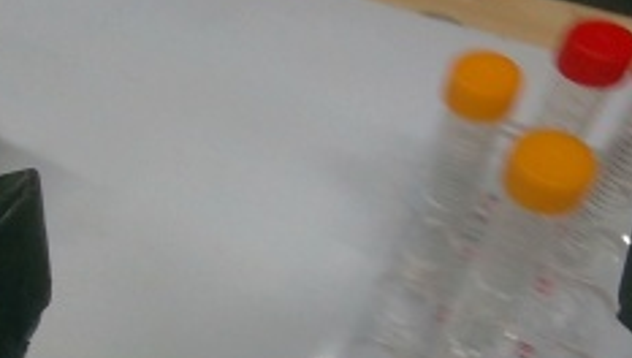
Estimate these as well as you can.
Input: What distance separates the point at 169,77 from the camera (centimetres)?
Output: Somewhere near 34.8 cm.
Input: Is the point at 589,55 nearer than 30 cm to the camera or not?
Output: Yes.
Input: Which of the point at 210,31 and the point at 532,136 is at the greater distance from the camera?
Output: The point at 210,31 is further away.
Input: Estimate how far from the lens the point at 172,259 is. [centimetres]
Output: Somewhere near 26.5 cm.
Input: Tell me the distance from the viewpoint to the point at 351,50. [centimetres]
Output: It's roughly 37.1 cm from the lens.
Input: How far does the point at 313,272 lie from the point of view of this shot (centimetres)?
Output: Close to 26.4 cm.
Input: Measure the point at 313,272 to the point at 532,136, straight line. [centimetres]
Output: They're about 13.5 cm apart.
